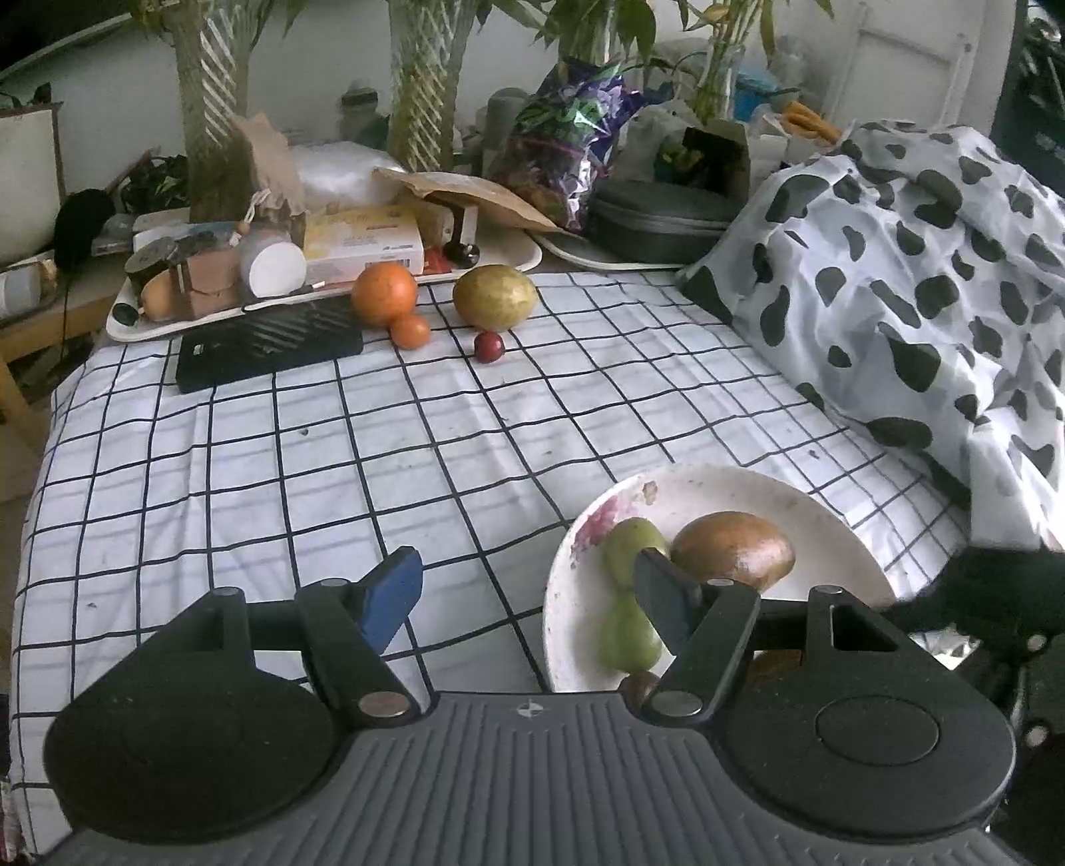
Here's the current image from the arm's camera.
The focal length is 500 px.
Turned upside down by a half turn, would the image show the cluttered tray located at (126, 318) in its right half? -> yes
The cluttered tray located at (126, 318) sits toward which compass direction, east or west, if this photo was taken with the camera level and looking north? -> west
